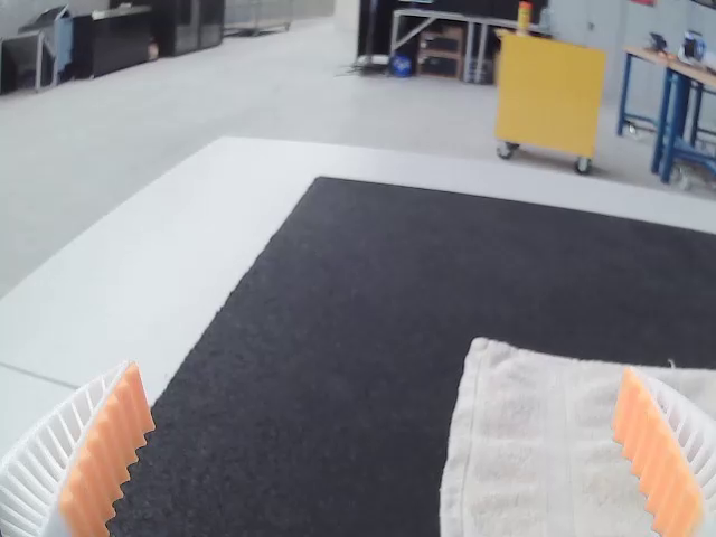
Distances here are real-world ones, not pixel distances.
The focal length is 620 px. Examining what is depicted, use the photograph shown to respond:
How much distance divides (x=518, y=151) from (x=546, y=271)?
3.71 meters

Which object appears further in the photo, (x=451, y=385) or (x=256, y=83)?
(x=256, y=83)

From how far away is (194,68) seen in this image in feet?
20.09

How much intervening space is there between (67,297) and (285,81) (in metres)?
5.55

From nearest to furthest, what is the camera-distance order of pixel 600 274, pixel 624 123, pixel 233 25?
pixel 600 274 < pixel 624 123 < pixel 233 25

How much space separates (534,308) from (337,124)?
3817 millimetres

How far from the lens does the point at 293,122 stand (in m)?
4.21

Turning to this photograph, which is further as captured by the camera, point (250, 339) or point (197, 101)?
point (197, 101)

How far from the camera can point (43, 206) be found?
260.9 cm

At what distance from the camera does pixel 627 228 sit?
822mm

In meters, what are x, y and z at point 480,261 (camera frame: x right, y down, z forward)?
(0.104, -0.021, 0.678)

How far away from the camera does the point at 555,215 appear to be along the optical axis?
2.750ft

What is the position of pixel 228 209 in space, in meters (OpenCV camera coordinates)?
(-0.200, -0.089, 0.761)

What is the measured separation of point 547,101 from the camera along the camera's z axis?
378.4 cm

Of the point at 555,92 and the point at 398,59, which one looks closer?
the point at 555,92

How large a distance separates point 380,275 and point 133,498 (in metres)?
0.36

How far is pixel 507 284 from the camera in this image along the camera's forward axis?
0.63 meters

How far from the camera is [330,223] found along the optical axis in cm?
74.0

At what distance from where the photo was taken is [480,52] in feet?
21.26

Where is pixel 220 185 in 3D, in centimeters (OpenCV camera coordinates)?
(-23.6, -13.5, 84.9)

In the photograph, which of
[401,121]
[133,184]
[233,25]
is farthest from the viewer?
[233,25]

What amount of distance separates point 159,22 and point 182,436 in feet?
24.05

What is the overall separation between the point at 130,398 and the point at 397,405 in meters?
0.33
